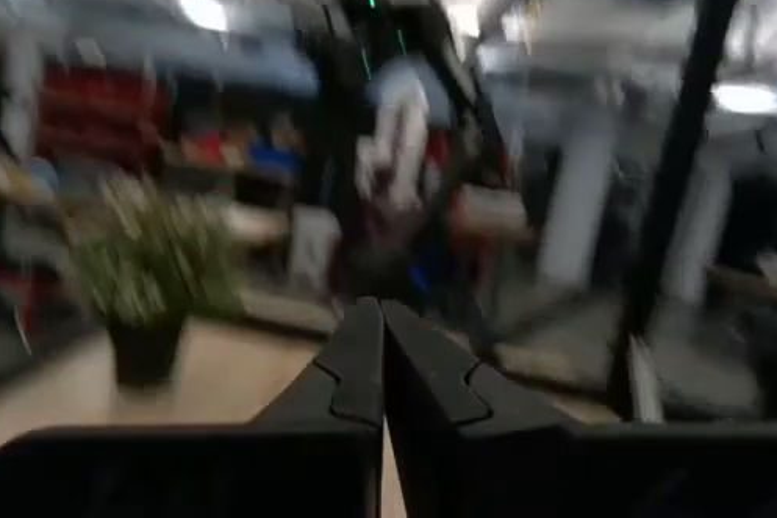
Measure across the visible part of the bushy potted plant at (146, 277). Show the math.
Actual size ≈ 15.0 cm
Edges: (89, 301), (234, 241)
Apparent size = √((234 - 89)² + (301 - 241)²) = 157 px
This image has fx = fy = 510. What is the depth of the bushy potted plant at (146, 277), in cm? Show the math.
Depth = focal length × actual size / apparent size = 510 × 15.0 / 157 = 48.7 cm
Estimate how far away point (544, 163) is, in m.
4.459
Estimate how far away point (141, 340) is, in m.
0.522
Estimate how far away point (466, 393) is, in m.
0.066
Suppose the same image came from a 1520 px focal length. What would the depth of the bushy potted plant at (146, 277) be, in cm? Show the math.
Depth = focal length × actual size / apparent size = 1520 × 15.0 / 157 = 145.2 cm
